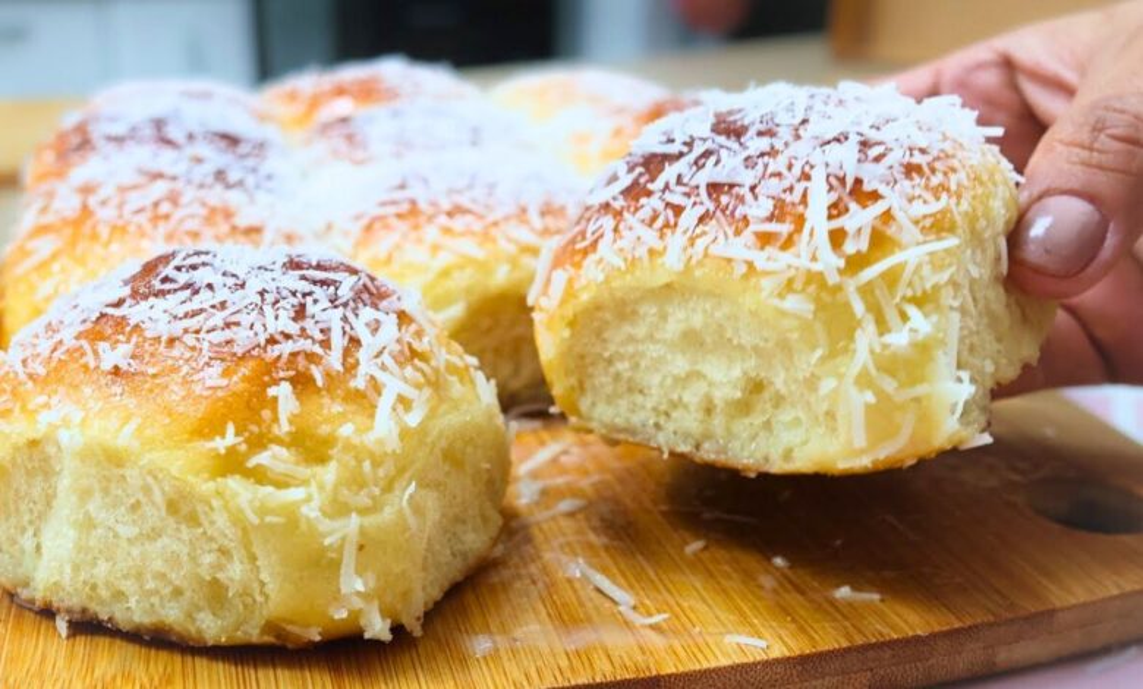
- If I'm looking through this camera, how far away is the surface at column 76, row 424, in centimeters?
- 25.7 cm.
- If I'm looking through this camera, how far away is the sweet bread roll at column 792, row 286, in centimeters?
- 26.2 cm.
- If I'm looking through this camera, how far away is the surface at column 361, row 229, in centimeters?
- 34.6 cm.
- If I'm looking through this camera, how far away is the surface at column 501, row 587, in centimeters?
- 27.7 cm.
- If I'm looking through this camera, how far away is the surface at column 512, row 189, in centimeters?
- 35.6 cm.
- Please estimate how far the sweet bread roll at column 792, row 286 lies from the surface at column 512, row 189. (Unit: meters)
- 0.105 m.
